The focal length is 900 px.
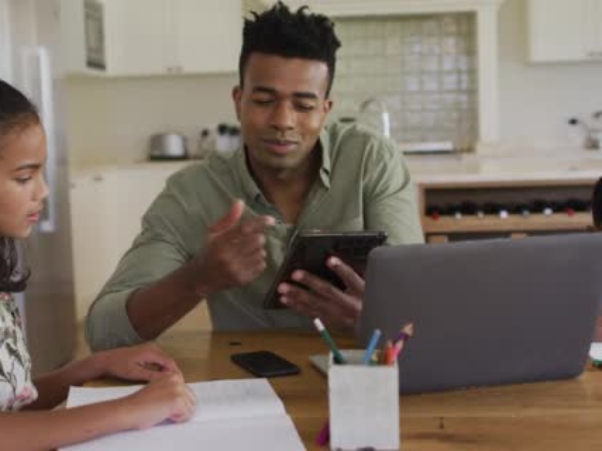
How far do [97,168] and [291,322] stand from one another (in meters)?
3.38

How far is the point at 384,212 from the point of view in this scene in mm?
1830

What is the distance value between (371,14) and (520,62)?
1.13 m

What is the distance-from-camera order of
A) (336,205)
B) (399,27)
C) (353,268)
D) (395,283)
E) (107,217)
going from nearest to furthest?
1. (395,283)
2. (353,268)
3. (336,205)
4. (107,217)
5. (399,27)

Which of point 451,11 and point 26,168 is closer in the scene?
point 26,168

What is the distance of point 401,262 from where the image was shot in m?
1.09

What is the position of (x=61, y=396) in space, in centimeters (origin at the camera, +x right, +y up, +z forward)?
(-37, -26, 137)

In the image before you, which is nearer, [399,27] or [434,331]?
[434,331]

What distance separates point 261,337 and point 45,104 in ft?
7.84

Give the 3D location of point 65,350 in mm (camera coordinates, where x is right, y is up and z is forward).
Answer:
(-1062, -563, 4026)

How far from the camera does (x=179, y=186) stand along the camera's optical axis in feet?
6.11

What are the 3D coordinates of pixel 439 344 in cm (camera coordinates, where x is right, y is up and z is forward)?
(18, -15, 115)

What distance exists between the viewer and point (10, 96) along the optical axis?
122 centimetres

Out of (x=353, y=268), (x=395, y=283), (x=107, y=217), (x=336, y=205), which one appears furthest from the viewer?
(x=107, y=217)

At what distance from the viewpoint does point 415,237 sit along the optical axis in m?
1.84

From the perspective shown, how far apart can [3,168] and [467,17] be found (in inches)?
194

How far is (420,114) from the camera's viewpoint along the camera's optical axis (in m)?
5.79

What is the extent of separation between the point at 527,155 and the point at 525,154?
0.17 ft

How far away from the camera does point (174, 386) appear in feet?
3.61

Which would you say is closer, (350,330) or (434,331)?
(434,331)

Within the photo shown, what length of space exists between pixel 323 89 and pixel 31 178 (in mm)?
749

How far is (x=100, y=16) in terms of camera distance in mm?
5204

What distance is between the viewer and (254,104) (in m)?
1.77
